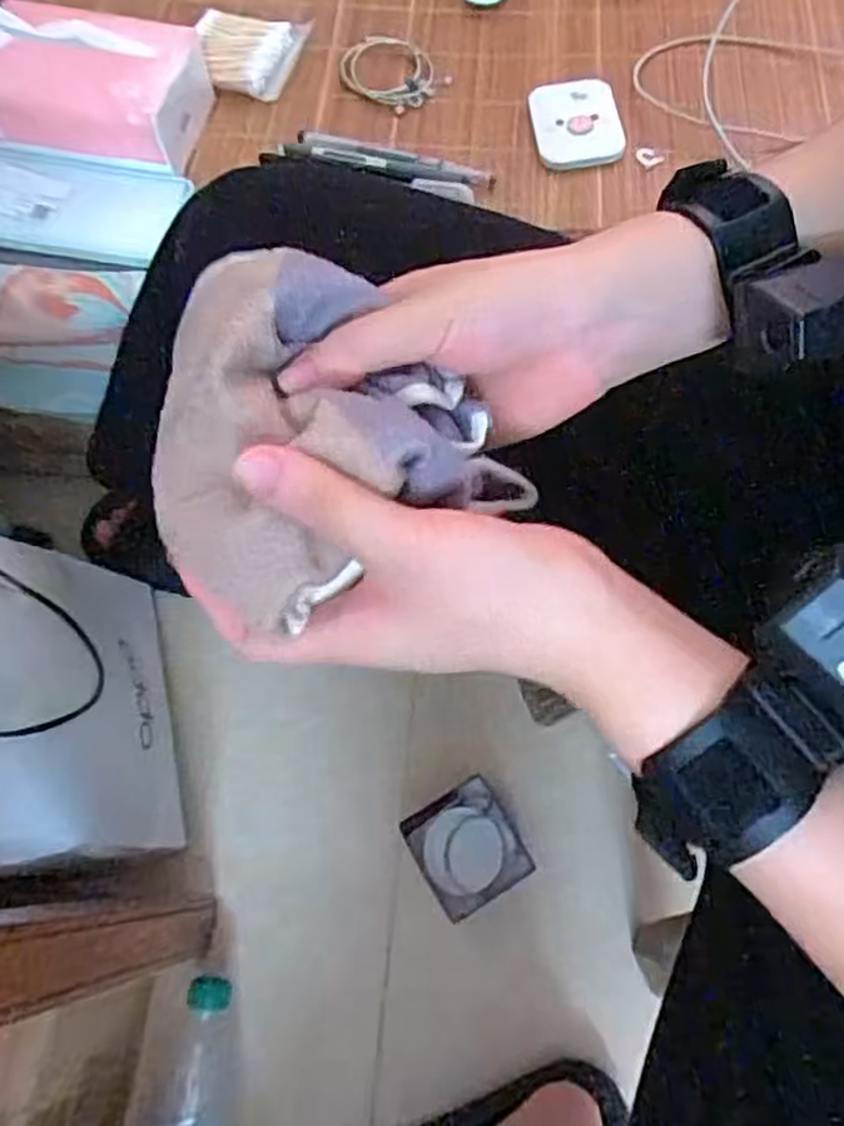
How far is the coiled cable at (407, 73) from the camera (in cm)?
64.9
